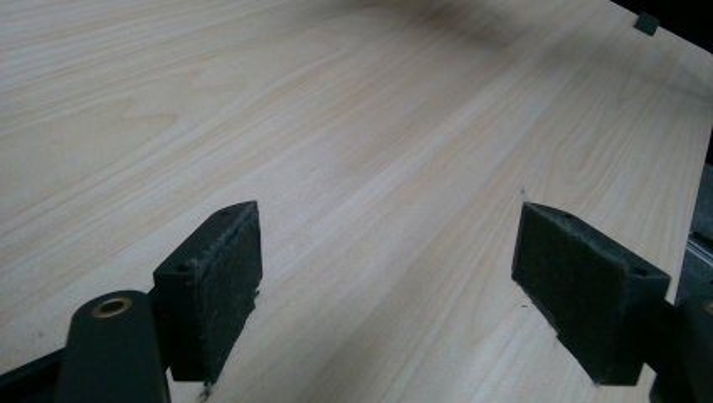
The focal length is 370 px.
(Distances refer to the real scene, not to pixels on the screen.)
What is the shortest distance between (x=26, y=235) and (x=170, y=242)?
0.049 m

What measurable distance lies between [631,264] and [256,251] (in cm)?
8.2

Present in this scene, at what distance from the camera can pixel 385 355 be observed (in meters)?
0.135

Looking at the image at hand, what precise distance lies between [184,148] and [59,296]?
2.97 inches

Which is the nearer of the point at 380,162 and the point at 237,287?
the point at 237,287

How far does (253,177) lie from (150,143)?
4.9 centimetres

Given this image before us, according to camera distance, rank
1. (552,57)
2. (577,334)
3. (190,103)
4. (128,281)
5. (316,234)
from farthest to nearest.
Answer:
(552,57), (190,103), (316,234), (128,281), (577,334)

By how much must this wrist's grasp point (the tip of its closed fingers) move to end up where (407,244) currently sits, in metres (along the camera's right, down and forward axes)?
(0.013, 0.012, 0.051)

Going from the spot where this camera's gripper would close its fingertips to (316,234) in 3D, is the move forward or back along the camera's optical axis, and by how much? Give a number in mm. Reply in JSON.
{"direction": "forward", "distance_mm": 44}

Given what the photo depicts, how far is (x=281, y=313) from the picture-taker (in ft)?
0.447

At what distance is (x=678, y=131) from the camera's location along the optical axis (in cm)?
26.9

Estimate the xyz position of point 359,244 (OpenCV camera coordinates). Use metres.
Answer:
(0.001, 0.018, 0.159)

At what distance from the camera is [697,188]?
234 mm

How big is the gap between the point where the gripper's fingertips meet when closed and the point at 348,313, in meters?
0.047

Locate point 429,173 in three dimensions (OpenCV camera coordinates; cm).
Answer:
(3.8, -1.5, 19.2)

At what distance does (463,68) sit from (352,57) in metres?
0.081

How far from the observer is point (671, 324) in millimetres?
63

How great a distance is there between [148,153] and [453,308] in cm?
14.9

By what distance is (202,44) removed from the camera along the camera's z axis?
0.211m

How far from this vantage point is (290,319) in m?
0.135

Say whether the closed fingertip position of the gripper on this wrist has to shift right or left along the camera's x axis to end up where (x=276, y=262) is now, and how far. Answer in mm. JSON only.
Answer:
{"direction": "left", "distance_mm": 42}

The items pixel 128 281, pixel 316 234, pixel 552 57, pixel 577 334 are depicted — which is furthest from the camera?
pixel 552 57

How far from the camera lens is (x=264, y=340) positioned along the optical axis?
0.130 metres

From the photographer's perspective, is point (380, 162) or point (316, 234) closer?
point (316, 234)

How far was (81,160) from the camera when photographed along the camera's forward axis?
6.06 inches

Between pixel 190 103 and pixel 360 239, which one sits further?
pixel 190 103

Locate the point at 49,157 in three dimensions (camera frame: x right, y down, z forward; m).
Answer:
(-0.129, -0.019, 0.152)
